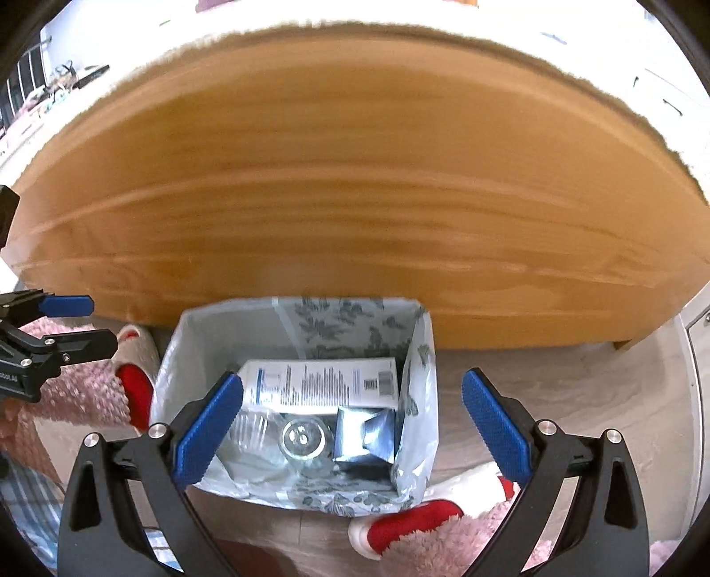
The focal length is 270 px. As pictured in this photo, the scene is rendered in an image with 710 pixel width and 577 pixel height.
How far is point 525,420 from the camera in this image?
0.069m

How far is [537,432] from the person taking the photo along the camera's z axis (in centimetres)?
5.9

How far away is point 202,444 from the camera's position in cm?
7.0

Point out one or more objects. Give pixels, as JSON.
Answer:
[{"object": "crumpled blue foil pouch", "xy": [364, 432]}]

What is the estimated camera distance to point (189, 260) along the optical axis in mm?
332

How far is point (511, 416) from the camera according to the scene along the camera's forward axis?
2.83 inches

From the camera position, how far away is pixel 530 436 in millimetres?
59

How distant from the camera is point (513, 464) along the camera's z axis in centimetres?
5.9

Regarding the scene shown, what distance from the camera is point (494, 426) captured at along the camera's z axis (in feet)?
0.257
